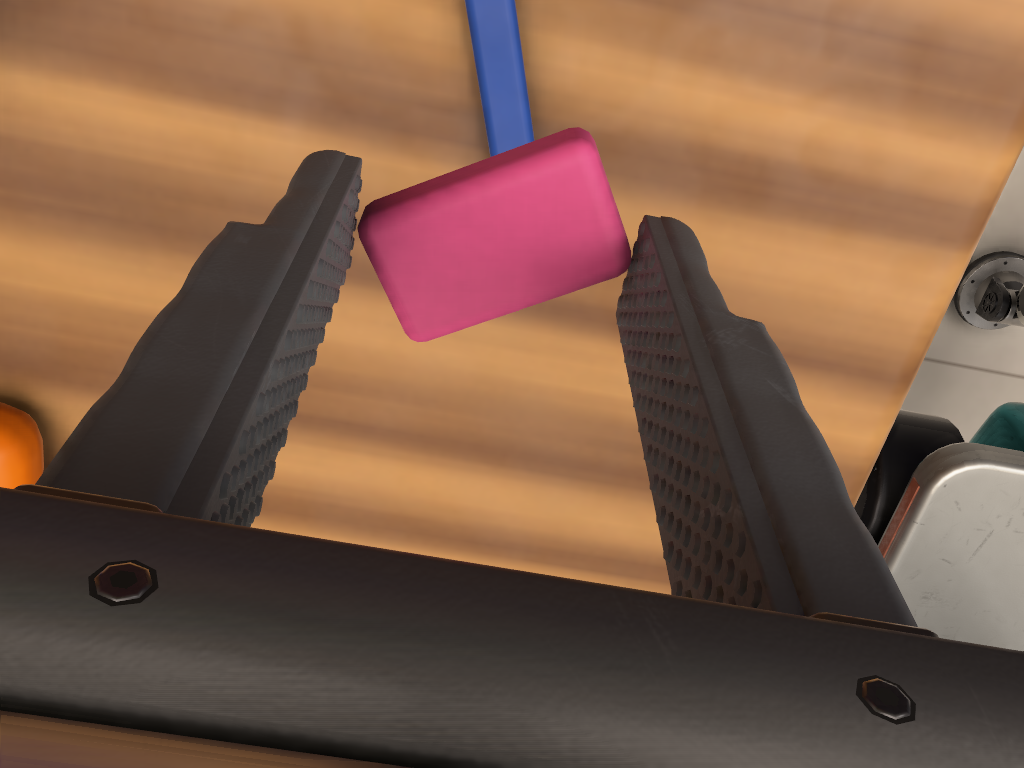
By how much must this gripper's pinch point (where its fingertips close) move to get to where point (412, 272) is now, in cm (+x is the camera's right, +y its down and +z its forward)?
(-1.6, 0.8, -1.0)

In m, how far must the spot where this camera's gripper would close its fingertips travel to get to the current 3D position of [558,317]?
0.127

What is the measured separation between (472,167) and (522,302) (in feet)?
0.094

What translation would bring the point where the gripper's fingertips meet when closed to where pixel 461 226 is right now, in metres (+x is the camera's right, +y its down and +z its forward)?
(-0.006, 0.000, -0.015)

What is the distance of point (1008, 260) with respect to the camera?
118.0cm

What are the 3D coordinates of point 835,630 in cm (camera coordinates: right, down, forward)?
(2.7, 2.1, 8.3)

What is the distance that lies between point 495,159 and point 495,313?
31 millimetres

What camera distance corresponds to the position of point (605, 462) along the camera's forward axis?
1.185 feet

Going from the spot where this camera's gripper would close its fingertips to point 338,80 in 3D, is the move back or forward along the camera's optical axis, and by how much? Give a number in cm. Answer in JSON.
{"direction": "forward", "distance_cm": 8.7}

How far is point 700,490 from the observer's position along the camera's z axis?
0.130 m

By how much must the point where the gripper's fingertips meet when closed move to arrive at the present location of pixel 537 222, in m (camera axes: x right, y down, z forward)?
(0.009, -0.001, -0.016)

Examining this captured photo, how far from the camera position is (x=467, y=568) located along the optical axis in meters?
0.080

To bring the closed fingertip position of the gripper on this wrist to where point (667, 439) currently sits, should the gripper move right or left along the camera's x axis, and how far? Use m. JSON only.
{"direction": "right", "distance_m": 0.028}

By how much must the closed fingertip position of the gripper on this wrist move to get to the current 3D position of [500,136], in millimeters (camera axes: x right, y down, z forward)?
(0, -43, 87)

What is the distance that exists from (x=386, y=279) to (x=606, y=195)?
4.7cm

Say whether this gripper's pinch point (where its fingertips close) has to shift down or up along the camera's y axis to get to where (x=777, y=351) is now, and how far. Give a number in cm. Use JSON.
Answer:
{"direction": "down", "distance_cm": 2.5}

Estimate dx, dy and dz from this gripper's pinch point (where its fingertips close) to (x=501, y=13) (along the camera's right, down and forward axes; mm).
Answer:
(1, -74, 70)

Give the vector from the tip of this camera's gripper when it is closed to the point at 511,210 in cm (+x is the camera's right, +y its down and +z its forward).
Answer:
(0.4, -0.3, -1.7)

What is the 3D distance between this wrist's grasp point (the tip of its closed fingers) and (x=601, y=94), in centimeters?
10.9

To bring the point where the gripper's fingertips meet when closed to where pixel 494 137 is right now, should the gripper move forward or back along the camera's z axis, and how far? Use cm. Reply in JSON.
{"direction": "forward", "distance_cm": 8.7}
